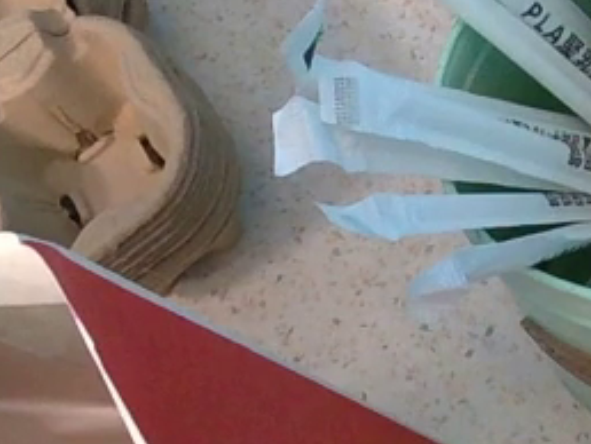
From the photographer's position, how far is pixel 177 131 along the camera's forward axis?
1.119ft

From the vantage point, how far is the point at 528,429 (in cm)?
33.2

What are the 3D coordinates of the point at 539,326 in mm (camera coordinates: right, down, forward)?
(67, 29, 246)

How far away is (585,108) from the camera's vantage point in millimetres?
240

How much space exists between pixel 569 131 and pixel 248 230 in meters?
0.204

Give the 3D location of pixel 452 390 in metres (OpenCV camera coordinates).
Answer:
(0.062, 0.067, 0.350)

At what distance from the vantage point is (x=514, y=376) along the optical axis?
34.2 centimetres

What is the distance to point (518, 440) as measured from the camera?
33.2cm

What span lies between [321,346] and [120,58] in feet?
0.472

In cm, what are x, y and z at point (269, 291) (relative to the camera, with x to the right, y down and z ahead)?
(-1.2, 3.2, 40.2)

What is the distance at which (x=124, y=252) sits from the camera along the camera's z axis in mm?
343

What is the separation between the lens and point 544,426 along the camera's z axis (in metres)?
0.330

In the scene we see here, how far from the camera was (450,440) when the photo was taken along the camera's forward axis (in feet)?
1.124

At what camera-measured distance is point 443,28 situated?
1.371 feet
